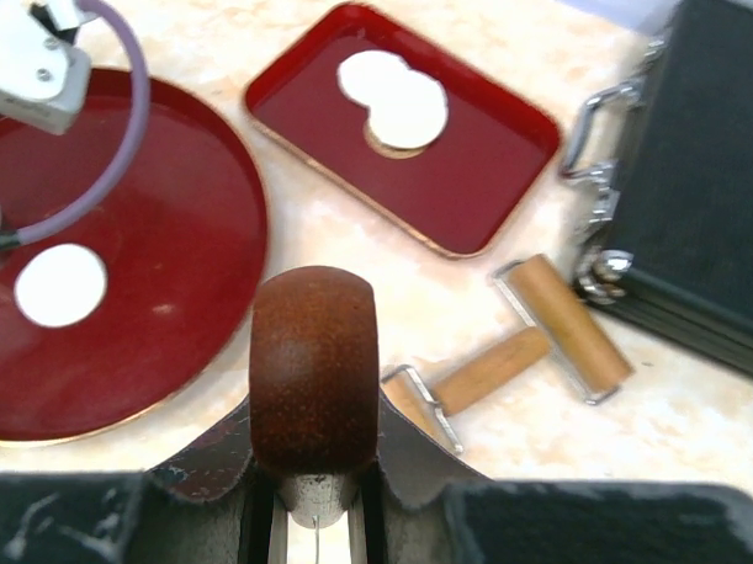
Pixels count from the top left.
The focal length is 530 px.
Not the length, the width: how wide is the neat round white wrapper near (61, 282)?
65mm
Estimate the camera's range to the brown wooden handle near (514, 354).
365mm
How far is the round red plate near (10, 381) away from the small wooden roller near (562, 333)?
383mm
